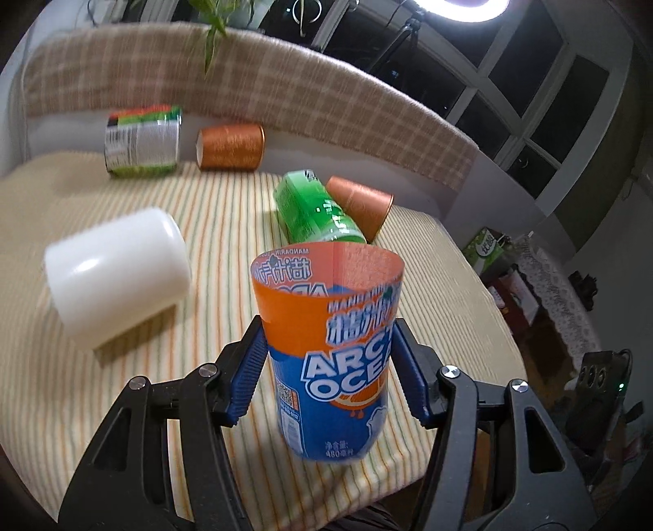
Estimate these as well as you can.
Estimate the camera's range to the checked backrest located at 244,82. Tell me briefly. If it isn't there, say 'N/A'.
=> The distance from the camera to the checked backrest located at 244,82 is 27.7 centimetres.
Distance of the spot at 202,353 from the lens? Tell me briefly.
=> The z-distance from the camera to the spot at 202,353 is 16.0 centimetres.
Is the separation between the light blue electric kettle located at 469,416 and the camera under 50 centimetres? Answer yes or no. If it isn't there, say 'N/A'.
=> N/A
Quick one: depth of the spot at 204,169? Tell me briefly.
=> The spot at 204,169 lies at roughly 30.5 centimetres from the camera.
